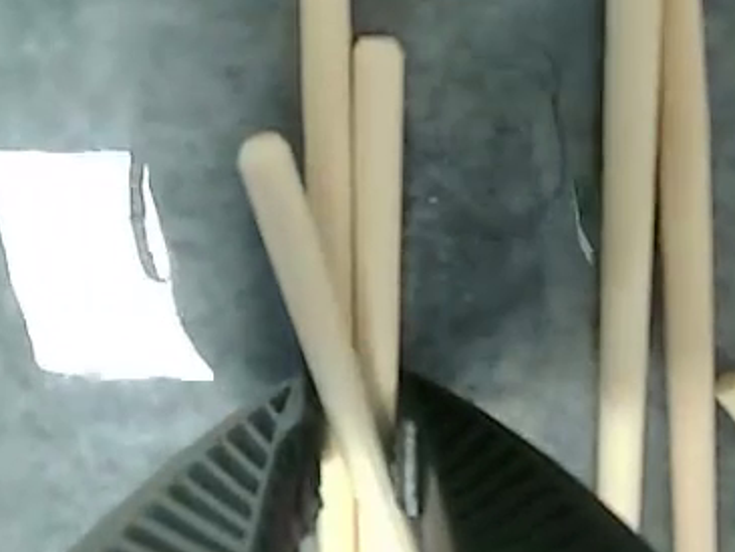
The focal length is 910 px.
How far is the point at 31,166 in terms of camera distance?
107mm

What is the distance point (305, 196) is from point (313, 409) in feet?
0.088

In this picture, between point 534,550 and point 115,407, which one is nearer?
point 534,550

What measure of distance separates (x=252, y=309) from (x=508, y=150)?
38 mm

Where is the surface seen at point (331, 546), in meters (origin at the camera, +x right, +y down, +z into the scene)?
(-0.005, 0.036, 0.124)

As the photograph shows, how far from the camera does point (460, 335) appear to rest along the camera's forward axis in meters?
0.117

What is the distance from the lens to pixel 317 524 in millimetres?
124

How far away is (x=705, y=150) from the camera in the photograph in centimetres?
10.3

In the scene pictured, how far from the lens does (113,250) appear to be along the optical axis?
11.2 cm

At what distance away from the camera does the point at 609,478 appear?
0.406ft

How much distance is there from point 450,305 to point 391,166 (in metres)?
0.021

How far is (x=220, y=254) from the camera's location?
0.112 metres

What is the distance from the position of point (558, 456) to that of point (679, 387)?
0.066 feet

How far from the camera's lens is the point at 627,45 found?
9.6 cm

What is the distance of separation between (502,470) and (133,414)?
0.051m

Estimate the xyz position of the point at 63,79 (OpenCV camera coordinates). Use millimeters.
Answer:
(-34, -22, 102)

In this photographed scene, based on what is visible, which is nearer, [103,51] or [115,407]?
[103,51]

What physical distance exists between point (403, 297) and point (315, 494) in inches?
1.07

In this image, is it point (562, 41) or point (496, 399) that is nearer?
point (562, 41)

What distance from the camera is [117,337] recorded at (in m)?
0.118

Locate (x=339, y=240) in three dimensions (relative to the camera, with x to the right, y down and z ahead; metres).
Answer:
(-0.003, -0.004, 0.109)
